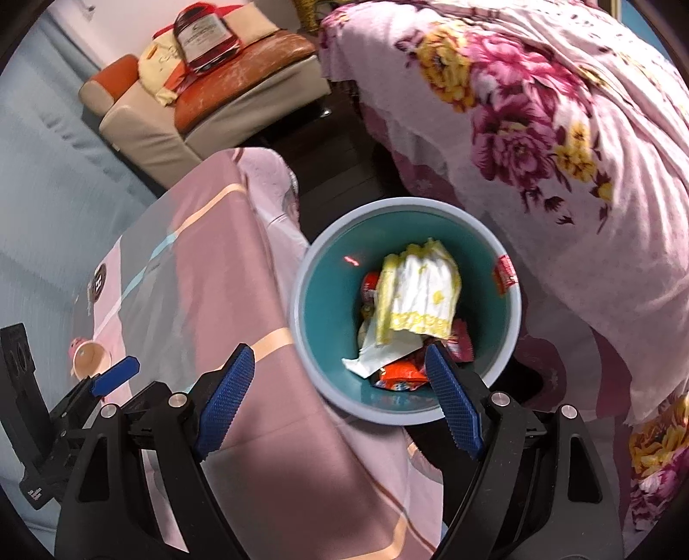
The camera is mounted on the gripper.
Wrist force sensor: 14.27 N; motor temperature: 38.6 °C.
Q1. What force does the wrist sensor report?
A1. 14.27 N

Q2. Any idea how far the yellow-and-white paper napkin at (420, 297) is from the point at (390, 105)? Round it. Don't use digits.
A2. Thirty-five centimetres

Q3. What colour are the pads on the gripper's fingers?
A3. Blue

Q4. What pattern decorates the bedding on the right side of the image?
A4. A floral pattern

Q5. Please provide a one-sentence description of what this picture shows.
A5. A black gripper with blue finger pads is positioned above a table draped with a cloth and a round bin containing crumpled items and wrappers, with a bed and a seat nearby.

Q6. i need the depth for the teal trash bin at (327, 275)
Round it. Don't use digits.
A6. Thirty-three centimetres

